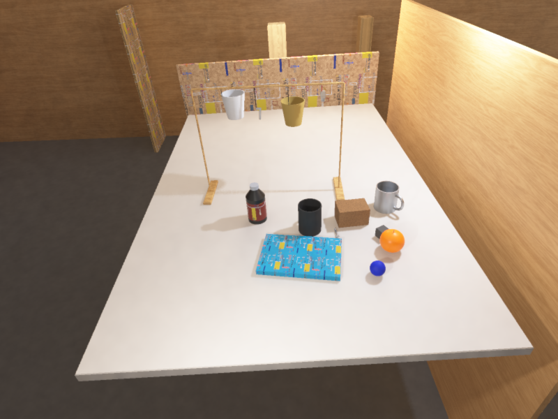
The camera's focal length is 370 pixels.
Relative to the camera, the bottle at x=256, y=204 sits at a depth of 1.23 m.
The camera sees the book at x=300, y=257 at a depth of 1.11 m.
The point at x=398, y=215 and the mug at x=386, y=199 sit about 0.08 m from each other.
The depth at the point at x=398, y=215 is 1.28 m.
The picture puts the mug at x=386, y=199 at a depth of 1.25 m.
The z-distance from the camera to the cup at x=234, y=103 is 1.22 m.
